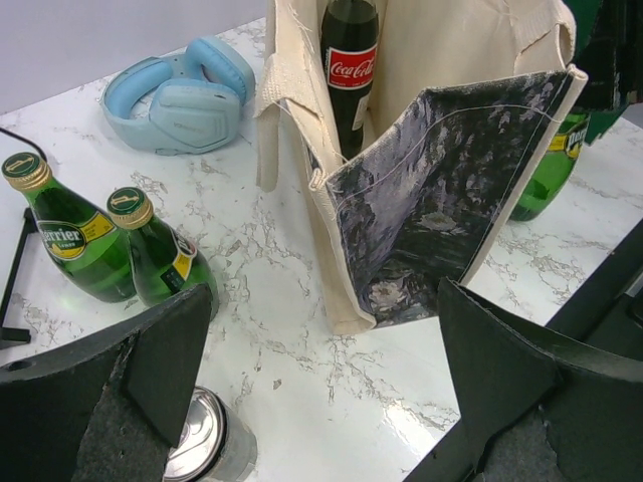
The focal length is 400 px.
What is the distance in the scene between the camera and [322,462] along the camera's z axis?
1.166 ft

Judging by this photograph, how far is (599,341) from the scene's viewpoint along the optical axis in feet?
1.405

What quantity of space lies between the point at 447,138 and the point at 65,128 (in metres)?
0.572

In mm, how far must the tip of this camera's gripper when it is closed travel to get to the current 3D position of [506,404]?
75

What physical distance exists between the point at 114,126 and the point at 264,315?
330 millimetres

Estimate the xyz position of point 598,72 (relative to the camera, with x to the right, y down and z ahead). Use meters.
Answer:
(0.235, -0.147, 0.337)

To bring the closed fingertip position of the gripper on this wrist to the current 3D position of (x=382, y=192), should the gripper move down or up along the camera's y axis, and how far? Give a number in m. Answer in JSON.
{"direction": "up", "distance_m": 0.046}

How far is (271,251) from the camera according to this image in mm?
470

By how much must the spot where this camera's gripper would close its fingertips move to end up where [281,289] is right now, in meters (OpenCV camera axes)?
(-0.050, 0.035, 0.296)

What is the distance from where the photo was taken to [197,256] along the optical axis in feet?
1.143

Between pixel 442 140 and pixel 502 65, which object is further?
pixel 502 65

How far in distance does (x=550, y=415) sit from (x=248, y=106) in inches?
23.79

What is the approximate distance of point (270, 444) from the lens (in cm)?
36.1

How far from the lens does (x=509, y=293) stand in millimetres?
456

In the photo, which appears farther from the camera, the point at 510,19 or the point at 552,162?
the point at 552,162

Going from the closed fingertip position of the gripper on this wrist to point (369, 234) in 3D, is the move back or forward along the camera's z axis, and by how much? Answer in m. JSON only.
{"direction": "forward", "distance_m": 0.096}

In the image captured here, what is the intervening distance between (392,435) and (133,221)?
29.5 centimetres

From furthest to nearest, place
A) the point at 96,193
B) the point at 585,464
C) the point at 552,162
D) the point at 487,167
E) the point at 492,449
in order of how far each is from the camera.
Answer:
1. the point at 96,193
2. the point at 552,162
3. the point at 487,167
4. the point at 492,449
5. the point at 585,464

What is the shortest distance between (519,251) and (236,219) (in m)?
0.355

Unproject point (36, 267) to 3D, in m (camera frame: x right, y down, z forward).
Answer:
(-0.331, 0.028, 0.444)

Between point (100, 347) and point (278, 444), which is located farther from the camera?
point (278, 444)

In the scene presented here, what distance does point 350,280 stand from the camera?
0.286 meters

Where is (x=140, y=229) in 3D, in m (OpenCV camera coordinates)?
(-0.136, -0.010, 0.284)

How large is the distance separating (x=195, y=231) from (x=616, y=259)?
0.527m

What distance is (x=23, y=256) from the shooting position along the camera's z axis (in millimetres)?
449

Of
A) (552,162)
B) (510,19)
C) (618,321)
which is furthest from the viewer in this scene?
(618,321)

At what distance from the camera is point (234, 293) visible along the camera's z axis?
1.440 ft
